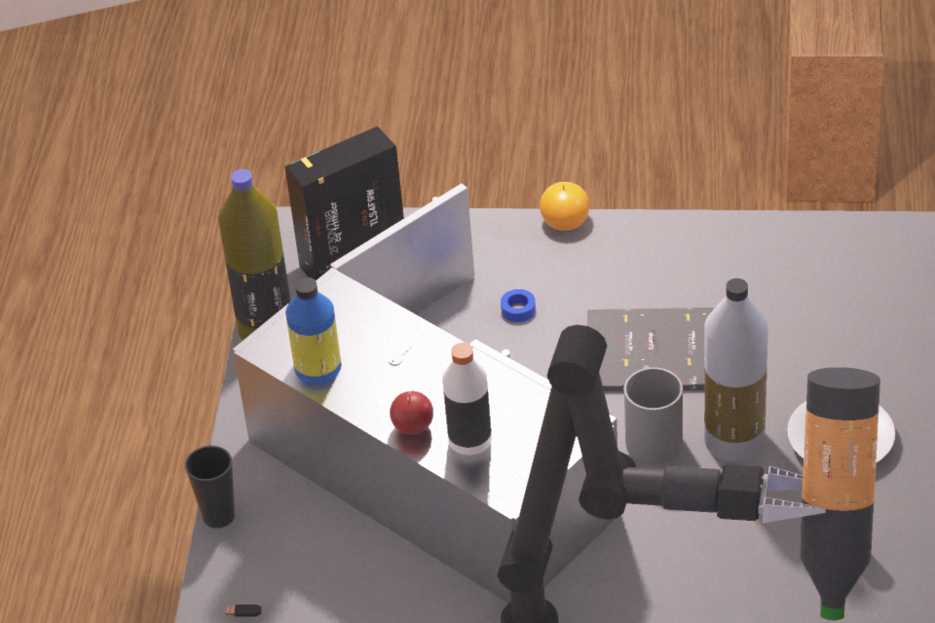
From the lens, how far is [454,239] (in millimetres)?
3976

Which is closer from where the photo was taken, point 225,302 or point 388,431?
point 388,431

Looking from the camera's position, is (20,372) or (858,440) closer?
(858,440)

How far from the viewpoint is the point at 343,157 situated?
13.003ft

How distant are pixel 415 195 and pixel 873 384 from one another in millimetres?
2425

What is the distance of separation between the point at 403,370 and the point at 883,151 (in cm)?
208.9

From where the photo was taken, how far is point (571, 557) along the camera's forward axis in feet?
11.926

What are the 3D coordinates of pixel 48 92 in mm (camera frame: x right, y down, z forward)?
(-931, -486, 5778)

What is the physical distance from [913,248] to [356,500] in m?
0.985

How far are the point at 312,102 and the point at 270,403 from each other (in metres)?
2.059

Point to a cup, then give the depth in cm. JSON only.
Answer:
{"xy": [212, 484], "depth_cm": 364.8}

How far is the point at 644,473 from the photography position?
3225mm

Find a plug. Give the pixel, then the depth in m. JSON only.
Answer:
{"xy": [243, 610], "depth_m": 3.604}

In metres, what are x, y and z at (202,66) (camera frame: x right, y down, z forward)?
(-0.593, -0.547, 5.811)

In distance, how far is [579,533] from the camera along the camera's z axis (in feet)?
11.892

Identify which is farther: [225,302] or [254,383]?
[225,302]

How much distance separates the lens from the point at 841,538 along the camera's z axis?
317.1cm

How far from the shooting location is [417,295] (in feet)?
13.079

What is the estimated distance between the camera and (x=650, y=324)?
395.0cm
